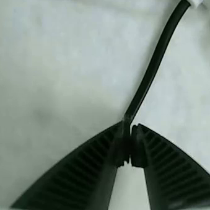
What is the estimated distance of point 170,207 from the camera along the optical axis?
0.080 m

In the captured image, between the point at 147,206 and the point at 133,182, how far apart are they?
0.041ft

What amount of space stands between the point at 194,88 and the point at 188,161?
0.050 meters

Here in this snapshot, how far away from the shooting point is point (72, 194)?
0.090 m

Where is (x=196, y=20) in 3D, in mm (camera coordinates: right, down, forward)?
(46, -43, 139)

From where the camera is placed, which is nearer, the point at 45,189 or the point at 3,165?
the point at 45,189

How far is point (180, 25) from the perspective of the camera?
139mm

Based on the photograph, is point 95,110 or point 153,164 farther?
point 95,110

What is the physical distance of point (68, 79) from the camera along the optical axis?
0.140m

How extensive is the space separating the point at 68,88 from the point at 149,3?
59mm

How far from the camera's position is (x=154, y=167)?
10.0cm

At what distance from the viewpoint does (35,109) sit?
141mm

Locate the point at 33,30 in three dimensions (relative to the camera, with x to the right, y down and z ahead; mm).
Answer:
(-35, -36, 141)

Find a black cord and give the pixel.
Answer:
[153,68]

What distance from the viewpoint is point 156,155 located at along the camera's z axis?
106mm

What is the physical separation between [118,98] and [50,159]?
0.142 feet

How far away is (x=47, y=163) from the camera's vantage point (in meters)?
0.141
